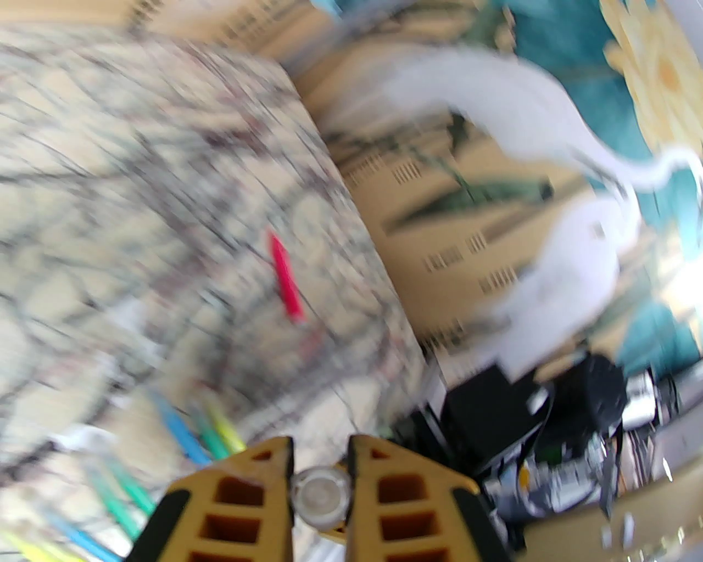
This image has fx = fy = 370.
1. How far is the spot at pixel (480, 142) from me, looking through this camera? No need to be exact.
Around 62 centimeters.
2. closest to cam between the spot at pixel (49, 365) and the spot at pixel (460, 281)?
The spot at pixel (49, 365).
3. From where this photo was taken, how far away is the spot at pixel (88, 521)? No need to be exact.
Around 17 centimeters.
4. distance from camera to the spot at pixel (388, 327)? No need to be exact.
Around 64 centimeters.
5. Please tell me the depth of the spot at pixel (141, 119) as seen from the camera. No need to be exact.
Around 35 centimeters.
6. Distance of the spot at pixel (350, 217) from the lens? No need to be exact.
Around 67 centimeters.
